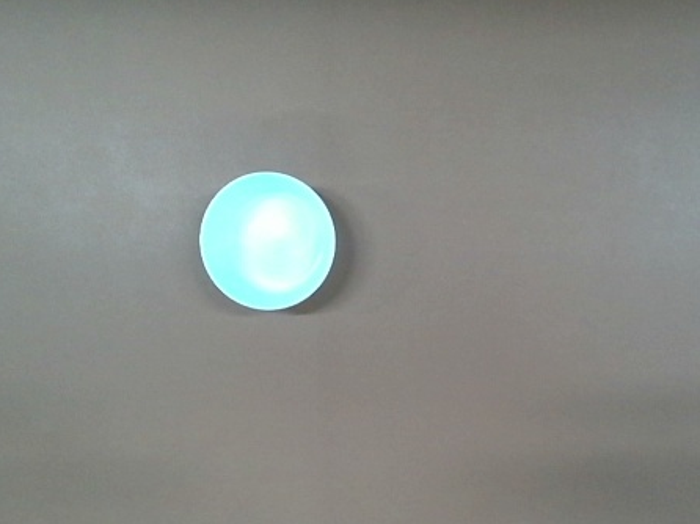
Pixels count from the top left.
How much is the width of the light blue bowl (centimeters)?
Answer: ~12.1 centimeters
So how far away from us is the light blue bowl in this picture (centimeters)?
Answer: ~56.1 centimeters
